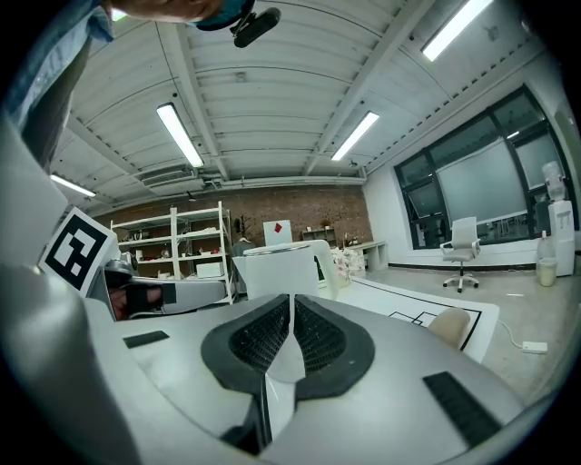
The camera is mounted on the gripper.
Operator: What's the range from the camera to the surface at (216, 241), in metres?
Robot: The camera is 2.83 m from the surface at (216, 241).
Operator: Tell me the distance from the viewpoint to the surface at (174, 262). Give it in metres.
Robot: 2.04 m or so.
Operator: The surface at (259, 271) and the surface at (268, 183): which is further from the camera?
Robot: The surface at (268, 183) is further away.
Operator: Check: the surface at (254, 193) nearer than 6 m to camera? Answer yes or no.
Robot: Yes.
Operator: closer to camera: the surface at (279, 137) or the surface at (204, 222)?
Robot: That would be the surface at (279, 137).
